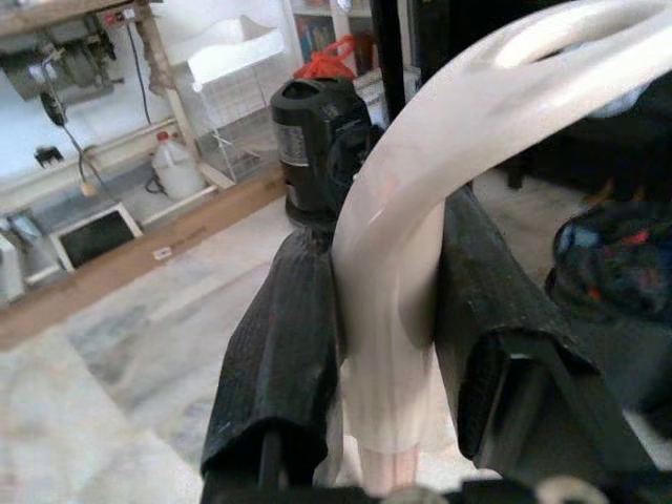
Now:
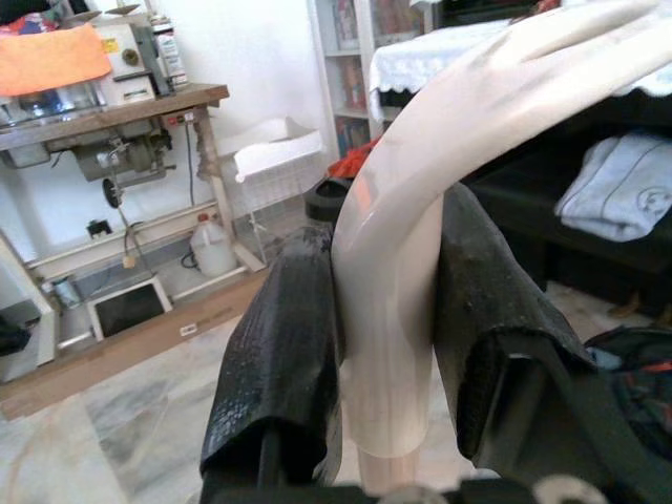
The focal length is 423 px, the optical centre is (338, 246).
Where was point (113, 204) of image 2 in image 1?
[58, 122]
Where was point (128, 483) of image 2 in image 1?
[122, 400]
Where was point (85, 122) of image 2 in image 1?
[4, 21]
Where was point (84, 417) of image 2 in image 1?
[67, 346]
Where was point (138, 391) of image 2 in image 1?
[118, 316]
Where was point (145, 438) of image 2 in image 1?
[133, 359]
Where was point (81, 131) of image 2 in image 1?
[1, 34]
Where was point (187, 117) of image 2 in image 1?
[127, 13]
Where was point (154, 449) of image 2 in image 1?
[144, 368]
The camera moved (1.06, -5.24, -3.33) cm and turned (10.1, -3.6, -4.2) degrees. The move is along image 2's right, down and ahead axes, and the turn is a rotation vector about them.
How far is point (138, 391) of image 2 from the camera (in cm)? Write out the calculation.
Same point in image 1: (118, 316)
Lens distortion: small
With the camera's turn undone = (118, 316) rotated by (-10.1, 3.6, 4.2) degrees = (135, 376)
Shift in y = 376 − 391 = -15 px
Pixels from centre = 376 − 246 = 130 px
Depth = (focal length × move down − pixels from centre × move ahead) / shift = (423 × (-5.24) − 130 × (-3.33)) / (-15) = (-2216.52 − (-432.9)) / (-15) = -1783.62 / (-15) = 118.9 cm
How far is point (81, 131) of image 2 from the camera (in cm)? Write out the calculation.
Same point in image 1: (1, 34)
Lens distortion: small
With the camera's turn undone = (1, 34) rotated by (-10.1, 3.6, 4.2) degrees = (75, 107)
Shift in y = 107 − 131 = -24 px
Pixels from centre = 107 − 246 = -139 px
Depth = (focal length × move down − pixels from centre × move ahead) / shift = (423 × (-5.24) − (-139) × (-3.33)) / (-24) = (-2216.52 − 462.87) / (-24) = -2679.39 / (-24) = 111.6 cm
